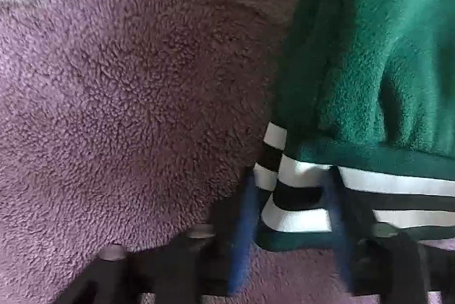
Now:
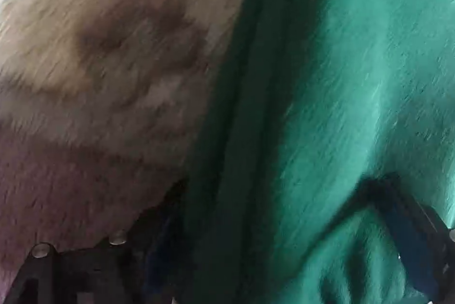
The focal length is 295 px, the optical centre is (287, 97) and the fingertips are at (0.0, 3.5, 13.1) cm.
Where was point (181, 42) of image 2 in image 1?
out of view
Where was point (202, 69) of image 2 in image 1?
out of view
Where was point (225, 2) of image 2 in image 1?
out of view
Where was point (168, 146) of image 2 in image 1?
[279, 3]
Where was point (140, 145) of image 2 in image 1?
out of view
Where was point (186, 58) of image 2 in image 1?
out of view
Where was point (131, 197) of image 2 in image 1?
[250, 33]
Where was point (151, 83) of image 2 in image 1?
out of view
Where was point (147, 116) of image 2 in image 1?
out of view
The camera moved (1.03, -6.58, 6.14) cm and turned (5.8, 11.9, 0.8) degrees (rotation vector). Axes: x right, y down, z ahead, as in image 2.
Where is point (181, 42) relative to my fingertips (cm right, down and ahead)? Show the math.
Same point in image 1: out of view, so can't triangulate
Depth by eye ≈ 13.0 cm
Right of the camera ≈ -5.0 cm
Down from the camera ≈ -2.6 cm
From the fingertips = (right, down, depth) - fingertips = (-5.0, -2.6, 13.0) - (0.0, 3.5, 13.1) = (-5.0, -6.1, -0.1) cm
Between the fingers? no
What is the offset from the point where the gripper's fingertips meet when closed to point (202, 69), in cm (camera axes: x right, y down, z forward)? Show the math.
Same point in image 1: out of view, so can't triangulate
Depth by eye ≈ 13.6 cm
Right of the camera = (x - centre x) × depth / focal length = (202 - 287) × 13.6 / 295 = -3.9 cm
Down from the camera = (y - centre y) × depth / focal length = (69 - 97) × 13.6 / 295 = -1.3 cm
From the fingertips = (right, down, depth) - fingertips = (-3.9, -1.3, 13.6) - (0.0, 3.5, 13.1) = (-3.9, -4.8, 0.5) cm
Between the fingers? no
